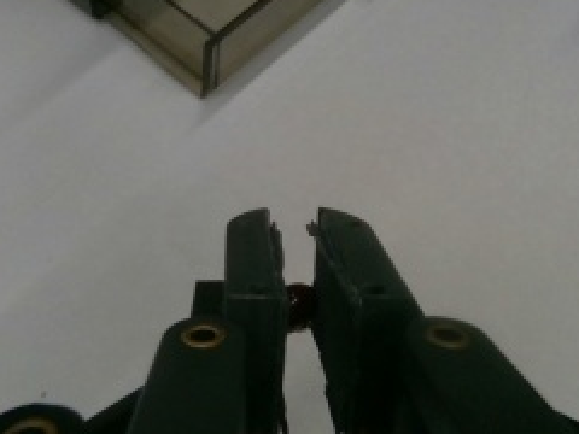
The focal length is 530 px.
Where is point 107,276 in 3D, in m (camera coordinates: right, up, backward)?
(-0.060, -0.019, -0.167)

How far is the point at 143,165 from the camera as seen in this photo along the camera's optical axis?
18.8cm

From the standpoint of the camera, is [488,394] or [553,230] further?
[553,230]

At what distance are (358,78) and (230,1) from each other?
2.60 inches

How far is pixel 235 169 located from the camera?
19.3cm

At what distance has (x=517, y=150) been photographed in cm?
21.6

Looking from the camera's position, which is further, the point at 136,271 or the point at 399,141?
the point at 399,141

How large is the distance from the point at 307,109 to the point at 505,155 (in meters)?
0.079

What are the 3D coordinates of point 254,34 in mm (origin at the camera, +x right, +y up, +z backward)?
(-14, 70, -203)

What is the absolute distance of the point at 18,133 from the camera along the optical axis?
0.186m

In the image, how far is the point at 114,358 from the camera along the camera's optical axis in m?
0.156

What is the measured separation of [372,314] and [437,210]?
5.29 inches

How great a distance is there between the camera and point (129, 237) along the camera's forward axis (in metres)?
0.175

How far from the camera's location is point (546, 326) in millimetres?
183

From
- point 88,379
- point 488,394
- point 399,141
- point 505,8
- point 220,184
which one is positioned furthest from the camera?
point 505,8

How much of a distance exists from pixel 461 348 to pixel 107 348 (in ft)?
0.401

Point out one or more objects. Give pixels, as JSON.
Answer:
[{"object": "tiny dark-red bead", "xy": [300, 297]}]

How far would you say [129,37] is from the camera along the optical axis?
0.212 m
